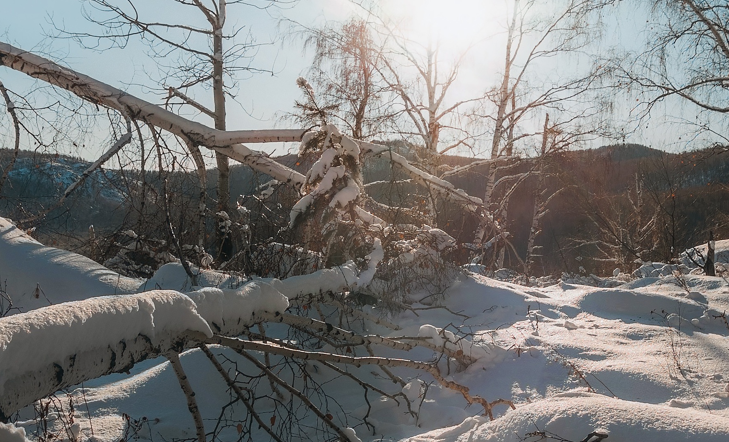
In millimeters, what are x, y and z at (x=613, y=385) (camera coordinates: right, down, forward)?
(1535, 1011, 2977)

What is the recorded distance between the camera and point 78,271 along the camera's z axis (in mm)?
3963

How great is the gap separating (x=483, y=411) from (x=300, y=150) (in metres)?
2.32

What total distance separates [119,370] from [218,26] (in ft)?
24.9

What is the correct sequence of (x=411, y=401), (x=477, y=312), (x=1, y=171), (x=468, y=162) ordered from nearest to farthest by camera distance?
1. (x=411, y=401)
2. (x=1, y=171)
3. (x=477, y=312)
4. (x=468, y=162)

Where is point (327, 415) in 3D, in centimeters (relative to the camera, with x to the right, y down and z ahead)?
(-18, 98, 252)

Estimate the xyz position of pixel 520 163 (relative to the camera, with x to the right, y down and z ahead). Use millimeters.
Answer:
(3700, -1362, 11333)

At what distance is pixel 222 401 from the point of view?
3.53m

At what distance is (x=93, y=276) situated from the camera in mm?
3985

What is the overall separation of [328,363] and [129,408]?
155 centimetres

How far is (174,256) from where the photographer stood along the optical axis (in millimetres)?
5705

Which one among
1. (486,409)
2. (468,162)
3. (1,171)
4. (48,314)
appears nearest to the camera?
(48,314)

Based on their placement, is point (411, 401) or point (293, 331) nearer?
point (411, 401)

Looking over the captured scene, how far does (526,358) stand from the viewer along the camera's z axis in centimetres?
366

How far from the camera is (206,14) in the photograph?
817 centimetres

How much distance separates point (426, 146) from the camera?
37.2 feet

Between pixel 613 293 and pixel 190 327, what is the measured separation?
4.41 meters

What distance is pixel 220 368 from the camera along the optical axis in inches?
96.3

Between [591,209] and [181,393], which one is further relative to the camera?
[591,209]

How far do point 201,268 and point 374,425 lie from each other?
7.31ft

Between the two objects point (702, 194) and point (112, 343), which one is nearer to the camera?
point (112, 343)

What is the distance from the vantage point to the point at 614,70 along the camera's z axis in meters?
8.70

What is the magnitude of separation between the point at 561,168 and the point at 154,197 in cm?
899
